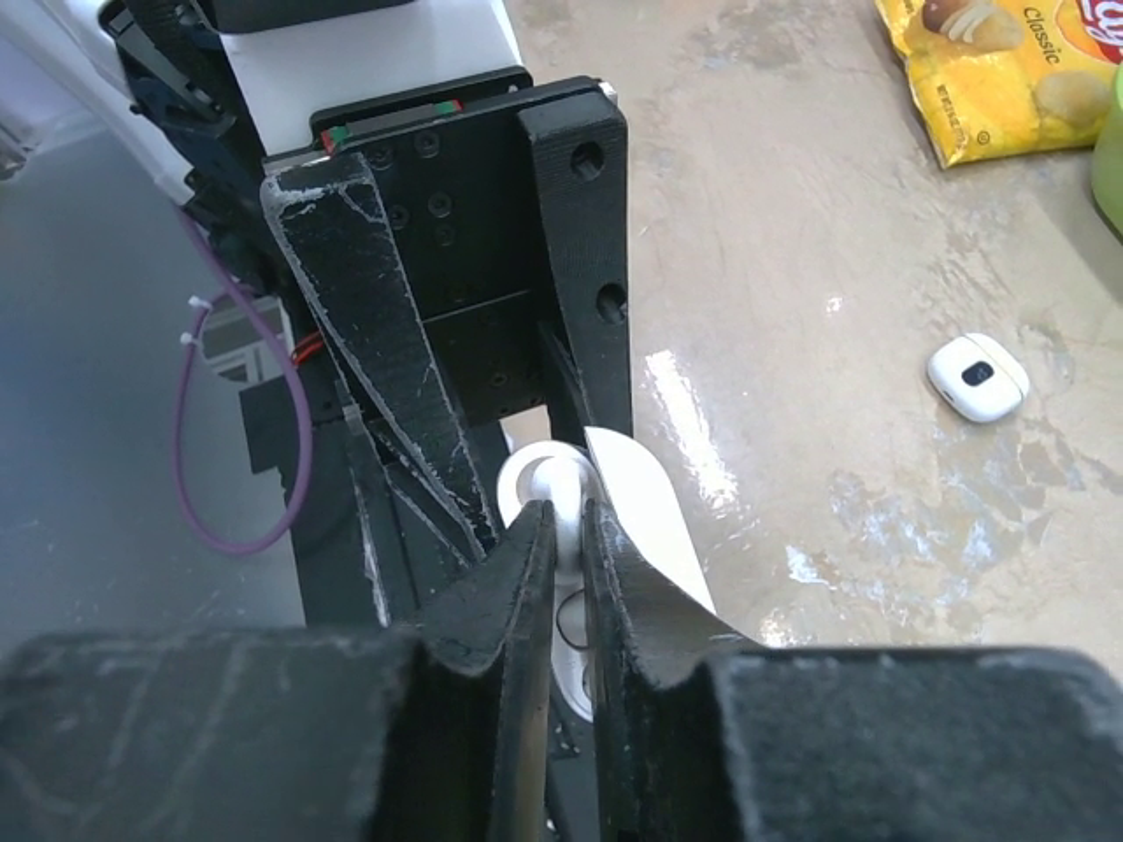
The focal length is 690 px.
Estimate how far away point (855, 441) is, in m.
0.424
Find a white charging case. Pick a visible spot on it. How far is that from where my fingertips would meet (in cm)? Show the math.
Where the fingertips would meet: at (568, 514), depth ≈ 14.9 cm
White charging case: at (976, 376), depth ≈ 40.6 cm
Forward = object depth - fingertip depth = 40.6 - 14.9 = 25.7 cm
Right of the fingertips ≈ 23.9 cm
Down from the fingertips ≈ -5.1 cm
Total distance = √(forward² + right² + down²) = √(25.7² + 23.9² + (-5.1)²) = 35.5 cm
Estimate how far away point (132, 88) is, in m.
0.245
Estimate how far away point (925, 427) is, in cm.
42.2
